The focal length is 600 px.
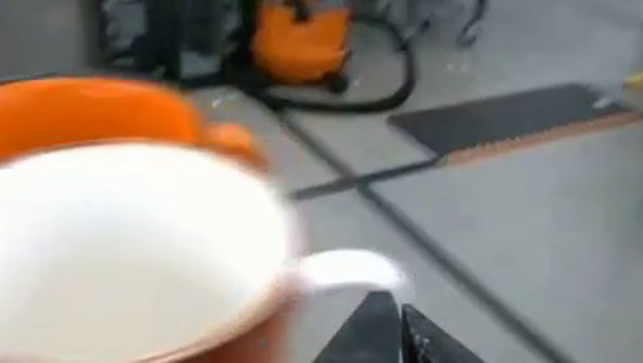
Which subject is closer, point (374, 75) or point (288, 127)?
point (288, 127)

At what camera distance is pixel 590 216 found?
224.2cm

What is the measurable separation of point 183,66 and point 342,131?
0.86 meters

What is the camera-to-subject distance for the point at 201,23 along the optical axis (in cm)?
284.8

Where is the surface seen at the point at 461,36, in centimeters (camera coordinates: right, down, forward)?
(89.0, -91.4, 384.3)

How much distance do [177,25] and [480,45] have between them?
1.90m

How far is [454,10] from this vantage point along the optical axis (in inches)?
150.81

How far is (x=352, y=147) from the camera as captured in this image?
251.3cm

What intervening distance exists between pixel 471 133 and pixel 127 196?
2671mm

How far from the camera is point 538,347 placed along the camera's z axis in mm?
1643

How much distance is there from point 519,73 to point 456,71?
37.6cm

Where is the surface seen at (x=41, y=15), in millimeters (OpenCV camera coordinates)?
(-1600, -945, 3495)

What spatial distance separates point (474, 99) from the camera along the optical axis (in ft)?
9.99

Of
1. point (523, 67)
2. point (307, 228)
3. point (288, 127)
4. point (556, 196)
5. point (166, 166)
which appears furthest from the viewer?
point (523, 67)

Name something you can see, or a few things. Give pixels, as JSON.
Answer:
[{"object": "red mug", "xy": [86, 274]}]

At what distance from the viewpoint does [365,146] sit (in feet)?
8.33

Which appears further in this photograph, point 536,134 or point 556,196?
point 536,134

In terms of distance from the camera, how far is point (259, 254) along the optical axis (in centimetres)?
13.5
